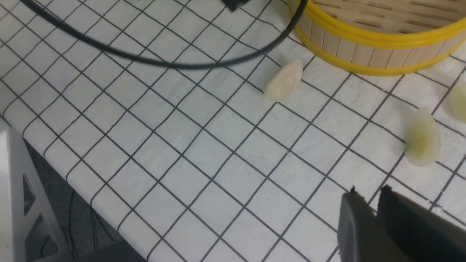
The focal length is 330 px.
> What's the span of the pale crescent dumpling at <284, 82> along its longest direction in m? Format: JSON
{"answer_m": 0.058}
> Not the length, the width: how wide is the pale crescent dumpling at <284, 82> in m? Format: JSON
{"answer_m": 0.029}
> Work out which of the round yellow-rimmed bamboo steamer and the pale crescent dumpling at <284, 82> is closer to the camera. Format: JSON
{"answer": "round yellow-rimmed bamboo steamer"}
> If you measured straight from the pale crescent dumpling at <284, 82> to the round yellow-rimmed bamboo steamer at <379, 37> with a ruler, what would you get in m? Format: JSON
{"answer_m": 0.110}
